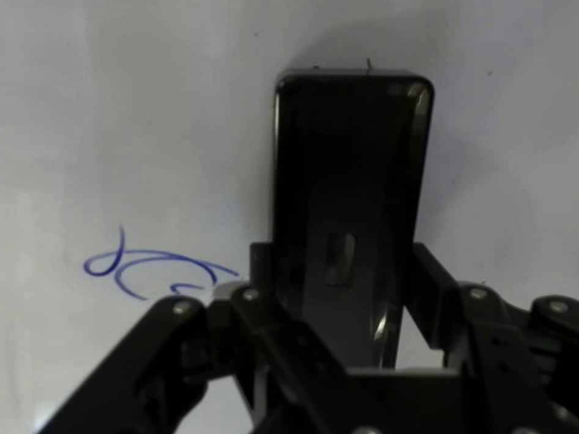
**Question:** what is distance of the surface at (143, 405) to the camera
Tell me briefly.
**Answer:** Close to 86 mm.

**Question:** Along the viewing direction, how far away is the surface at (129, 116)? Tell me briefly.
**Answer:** Somewhere near 141 mm.

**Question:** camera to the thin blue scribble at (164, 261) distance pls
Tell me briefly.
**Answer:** About 163 mm from the camera.

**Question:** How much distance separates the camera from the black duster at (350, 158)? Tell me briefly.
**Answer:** Its depth is about 140 mm.

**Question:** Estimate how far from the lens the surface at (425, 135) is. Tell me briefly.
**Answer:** Maybe 140 mm.

